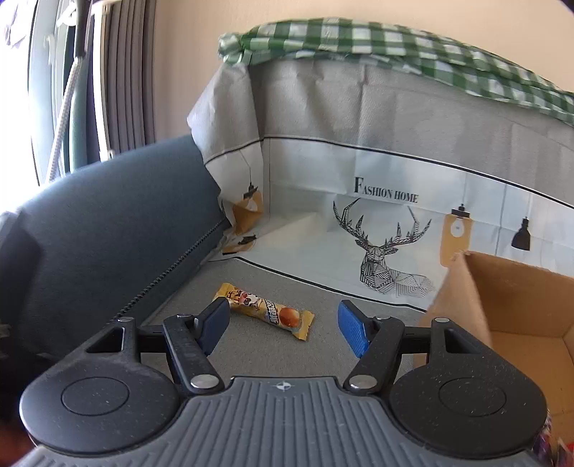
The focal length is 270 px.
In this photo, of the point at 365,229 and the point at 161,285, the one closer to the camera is the point at 161,285.
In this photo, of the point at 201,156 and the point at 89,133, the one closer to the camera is the point at 201,156.
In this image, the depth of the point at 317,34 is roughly 39.4 cm.
